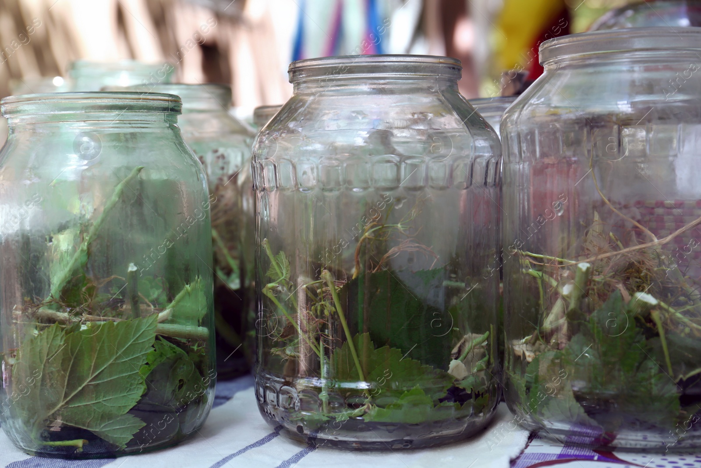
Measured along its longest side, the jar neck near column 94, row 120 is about 10.0 centimetres.
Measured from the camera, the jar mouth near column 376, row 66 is 62.3 centimetres away.
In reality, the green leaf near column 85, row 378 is 8.5 centimetres wide.
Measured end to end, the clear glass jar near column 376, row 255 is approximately 23.1 centimetres.
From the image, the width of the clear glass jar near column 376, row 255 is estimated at 14.0 centimetres.
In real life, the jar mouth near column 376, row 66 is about 10.2 centimetres long.
